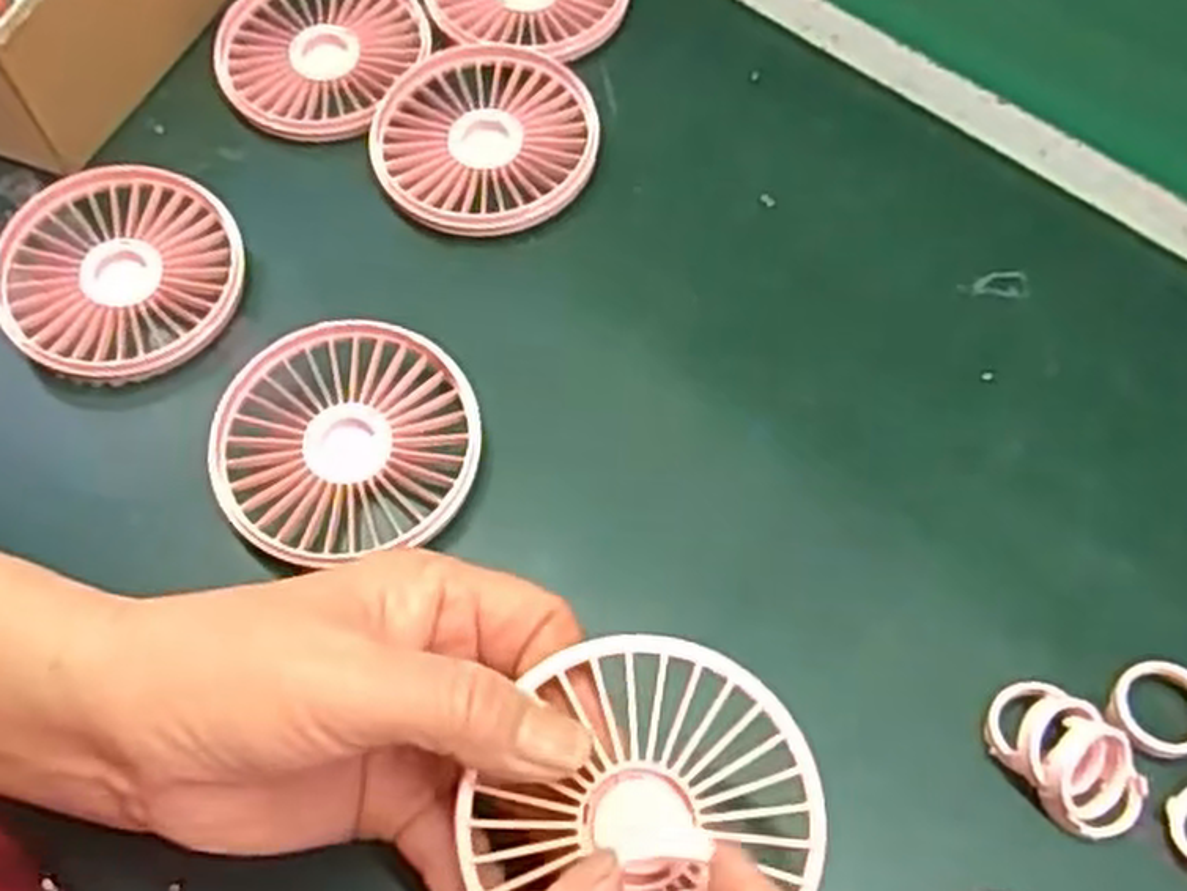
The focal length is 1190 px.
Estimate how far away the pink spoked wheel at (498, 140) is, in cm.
46.7
